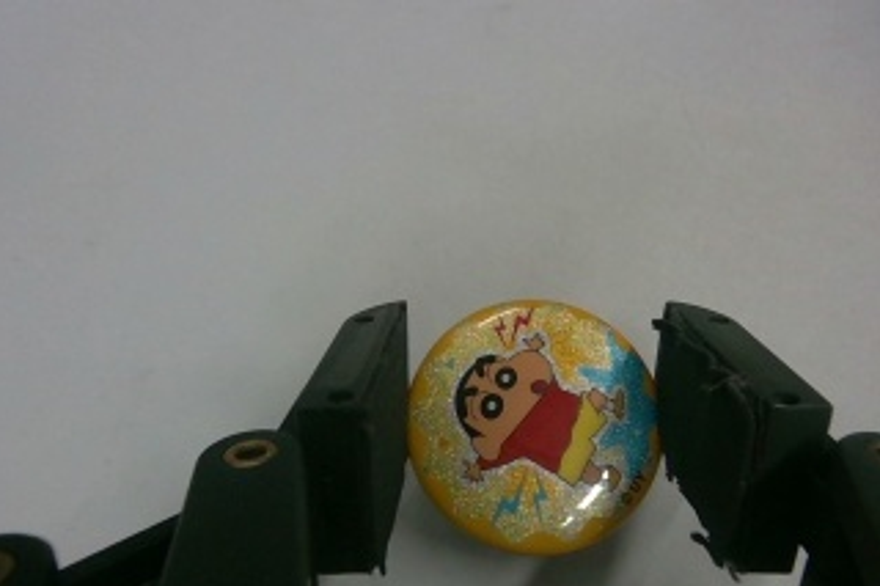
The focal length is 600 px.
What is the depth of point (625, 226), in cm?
14.7
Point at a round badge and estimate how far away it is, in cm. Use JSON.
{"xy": [532, 394], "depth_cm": 9.0}
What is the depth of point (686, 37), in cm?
18.0
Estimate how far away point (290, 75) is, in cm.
17.8
